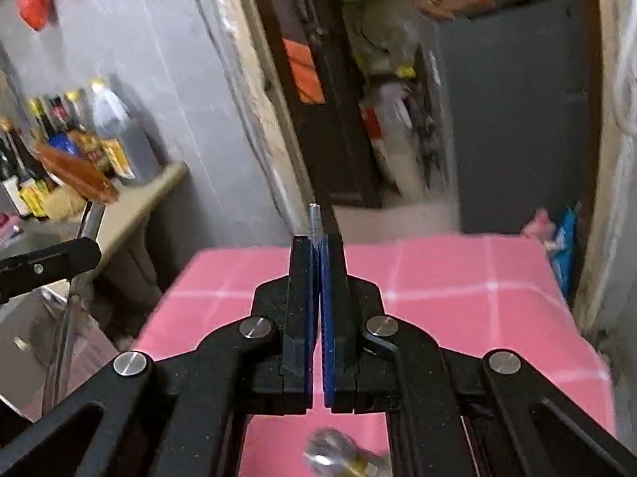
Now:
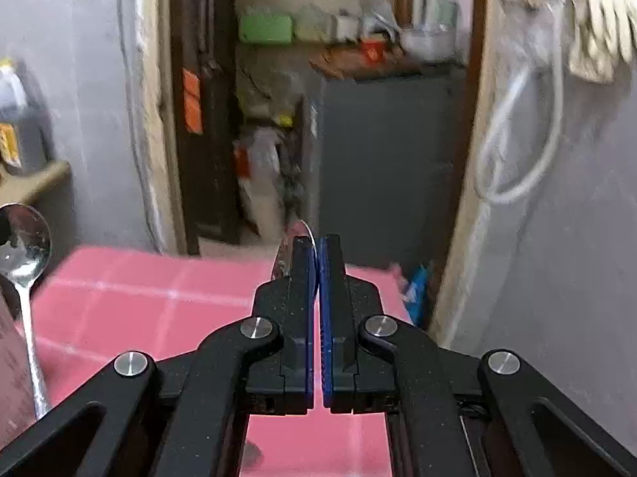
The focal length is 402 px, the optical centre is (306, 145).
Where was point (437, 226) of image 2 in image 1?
[580, 162]
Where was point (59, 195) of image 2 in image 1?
[180, 195]
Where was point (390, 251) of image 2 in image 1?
[536, 195]
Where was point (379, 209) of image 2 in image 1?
[518, 152]
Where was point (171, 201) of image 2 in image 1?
[298, 181]
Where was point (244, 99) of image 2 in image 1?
[362, 58]
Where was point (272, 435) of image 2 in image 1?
hidden
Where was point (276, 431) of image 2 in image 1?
hidden
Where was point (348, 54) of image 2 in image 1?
out of view
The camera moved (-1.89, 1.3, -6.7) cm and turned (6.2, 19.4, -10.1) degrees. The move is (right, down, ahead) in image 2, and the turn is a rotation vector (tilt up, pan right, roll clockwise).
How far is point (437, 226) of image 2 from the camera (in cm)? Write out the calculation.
Match in image 1: (580, 162)
Lens distortion: too large to triangulate
Depth: about 129.6 cm
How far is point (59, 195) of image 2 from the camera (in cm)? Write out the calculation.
Match in image 1: (180, 195)
Lens distortion: too large to triangulate
Depth: about 83.6 cm
